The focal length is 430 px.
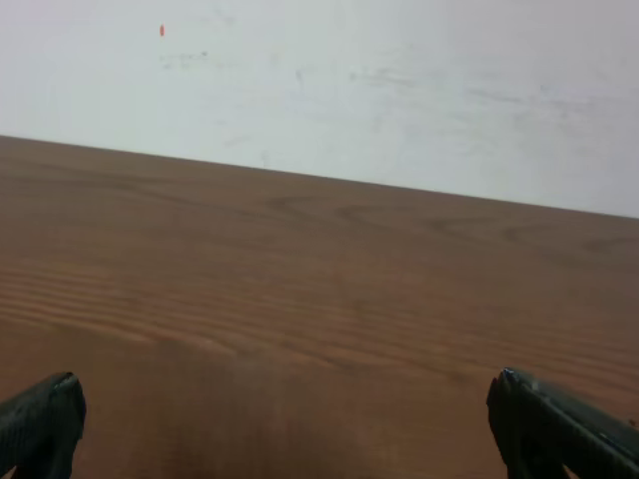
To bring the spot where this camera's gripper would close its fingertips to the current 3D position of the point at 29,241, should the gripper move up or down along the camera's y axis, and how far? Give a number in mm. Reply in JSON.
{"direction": "up", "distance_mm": 32}

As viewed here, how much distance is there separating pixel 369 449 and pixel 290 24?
46.1 centimetres

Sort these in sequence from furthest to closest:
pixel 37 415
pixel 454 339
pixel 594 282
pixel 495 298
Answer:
pixel 594 282
pixel 495 298
pixel 454 339
pixel 37 415

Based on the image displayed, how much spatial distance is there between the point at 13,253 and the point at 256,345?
0.807ft

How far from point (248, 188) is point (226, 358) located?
284mm

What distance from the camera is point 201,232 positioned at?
0.450 metres

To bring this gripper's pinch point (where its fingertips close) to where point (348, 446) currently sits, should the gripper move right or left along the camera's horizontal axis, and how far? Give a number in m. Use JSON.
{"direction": "right", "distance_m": 0.025}

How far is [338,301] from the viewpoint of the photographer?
38.7 cm

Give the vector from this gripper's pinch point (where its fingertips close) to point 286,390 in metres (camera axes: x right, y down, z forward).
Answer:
(-0.015, 0.070, 0.202)

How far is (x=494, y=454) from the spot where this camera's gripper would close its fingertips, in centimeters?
24.4

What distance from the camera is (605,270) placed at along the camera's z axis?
50.3cm

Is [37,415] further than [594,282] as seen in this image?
No

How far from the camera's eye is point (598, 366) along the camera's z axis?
367mm

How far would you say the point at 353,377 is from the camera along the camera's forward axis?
0.317 m

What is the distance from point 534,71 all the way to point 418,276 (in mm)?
307

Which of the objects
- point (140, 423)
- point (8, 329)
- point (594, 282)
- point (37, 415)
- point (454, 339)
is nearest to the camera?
point (37, 415)

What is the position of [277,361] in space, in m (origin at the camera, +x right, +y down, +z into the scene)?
(-0.032, 0.090, 0.317)

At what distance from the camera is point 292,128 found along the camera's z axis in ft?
1.889

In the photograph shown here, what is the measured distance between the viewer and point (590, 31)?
518mm

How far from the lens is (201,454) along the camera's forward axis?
0.814 feet

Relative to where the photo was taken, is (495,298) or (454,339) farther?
(495,298)

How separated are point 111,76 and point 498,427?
23.80 inches

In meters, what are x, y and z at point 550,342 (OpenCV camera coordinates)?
(0.197, 0.089, 0.383)

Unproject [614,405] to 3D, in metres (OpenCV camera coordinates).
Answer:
(0.217, 0.123, 0.333)

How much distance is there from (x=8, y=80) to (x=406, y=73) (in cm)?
52.8

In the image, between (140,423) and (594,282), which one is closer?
(140,423)

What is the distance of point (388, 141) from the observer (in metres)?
0.585
